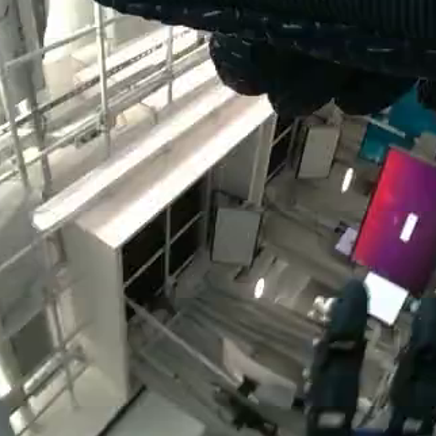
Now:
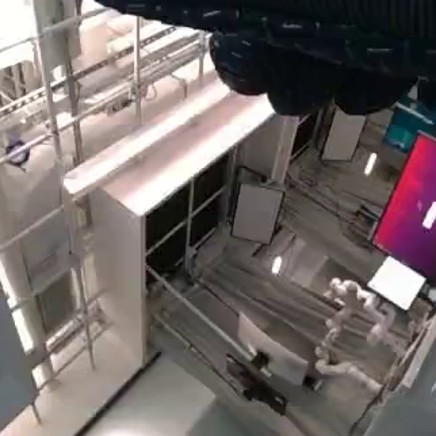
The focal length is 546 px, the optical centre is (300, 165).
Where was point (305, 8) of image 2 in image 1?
on the gripper
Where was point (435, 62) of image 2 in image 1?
on the gripper
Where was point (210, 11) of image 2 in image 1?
on the gripper
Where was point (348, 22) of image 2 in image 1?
on the gripper
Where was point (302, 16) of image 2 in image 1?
on the gripper
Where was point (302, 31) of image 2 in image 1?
on the gripper
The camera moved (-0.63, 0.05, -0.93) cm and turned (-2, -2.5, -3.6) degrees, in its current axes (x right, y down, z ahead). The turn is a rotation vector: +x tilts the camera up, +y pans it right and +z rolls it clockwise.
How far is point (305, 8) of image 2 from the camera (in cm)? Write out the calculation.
Match in image 1: it moves with the camera, so can't triangulate
Depth by eye: about 6.7 cm
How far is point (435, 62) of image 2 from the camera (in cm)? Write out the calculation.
Match in image 1: it moves with the camera, so can't triangulate
Depth by eye: about 6.6 cm
